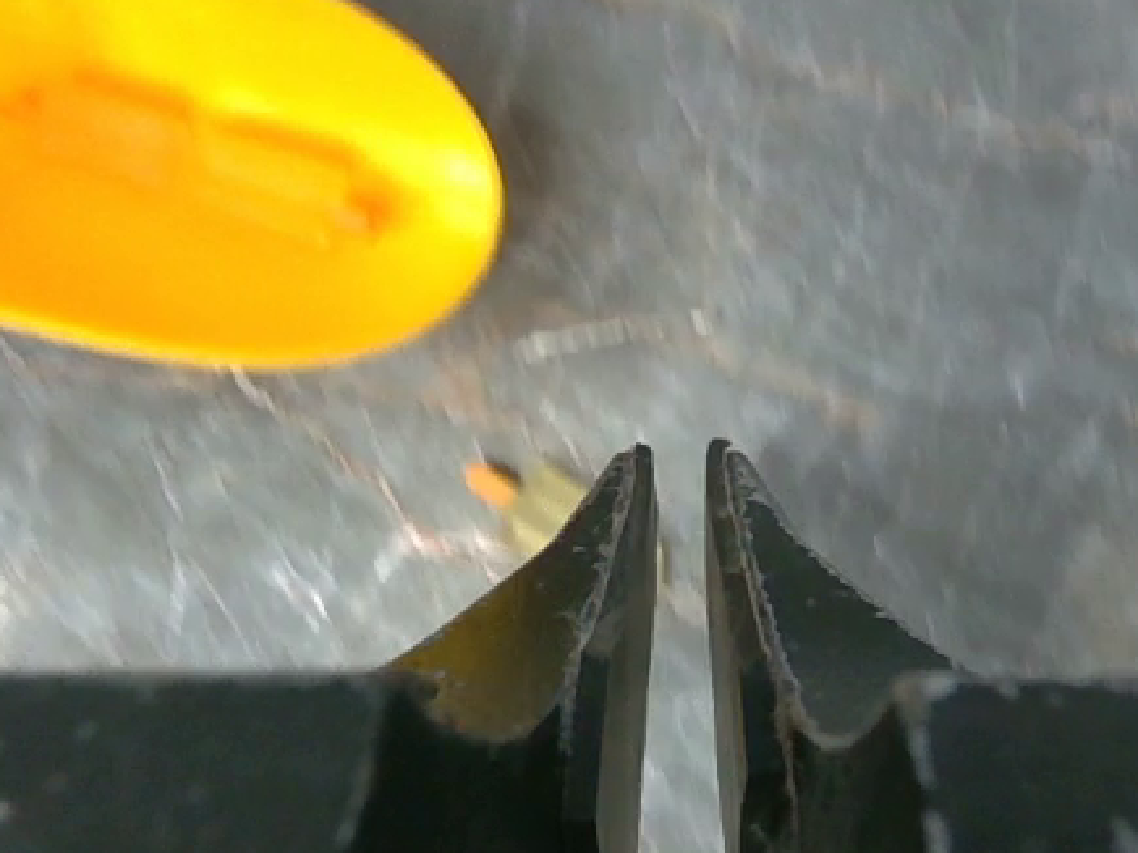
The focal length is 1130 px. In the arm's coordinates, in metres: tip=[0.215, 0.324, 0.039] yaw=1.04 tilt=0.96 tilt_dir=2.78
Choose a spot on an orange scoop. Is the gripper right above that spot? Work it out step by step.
Orange scoop: pixel (32, 108)
Going straight down, the gripper lands at: (728, 462)
Error right in the image ≈ -0.103 m
Error up in the image ≈ 0.055 m
Image right, in the arm's axes = (cos(yaw), sin(yaw)) = (cos(1.04), sin(1.04)) = (0.506, 0.862)
Image up, in the arm's axes = (-sin(yaw), cos(yaw)) = (-0.862, 0.506)
Move = error right × image right + error up × image up = -0.103 × (0.506, 0.862) + 0.055 × (-0.862, 0.506) = (-0.100, -0.061) m
Target = tip + move = (0.215, 0.324) + (-0.100, -0.061) = (0.115, 0.263) m
Length of the move = √((-0.100)² + (-0.061)²) = 0.117 m
Lined up (within 0.02 m)? 0.117 ≥ 0.02, so no
